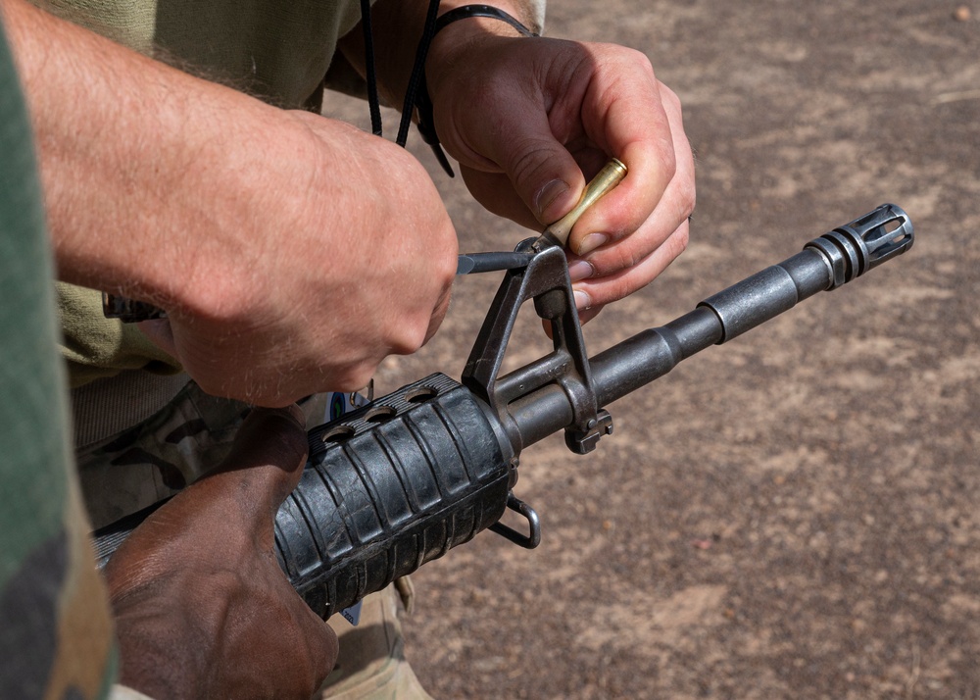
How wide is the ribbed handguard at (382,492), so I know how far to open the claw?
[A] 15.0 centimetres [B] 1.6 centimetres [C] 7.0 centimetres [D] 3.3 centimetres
[C]
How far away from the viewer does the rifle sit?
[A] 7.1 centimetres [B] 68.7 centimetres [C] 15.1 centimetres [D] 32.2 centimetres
[B]
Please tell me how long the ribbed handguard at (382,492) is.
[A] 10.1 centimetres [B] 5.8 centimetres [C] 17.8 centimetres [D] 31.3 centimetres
[C]
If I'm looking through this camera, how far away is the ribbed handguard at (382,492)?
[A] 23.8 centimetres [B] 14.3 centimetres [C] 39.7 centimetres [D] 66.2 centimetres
[D]
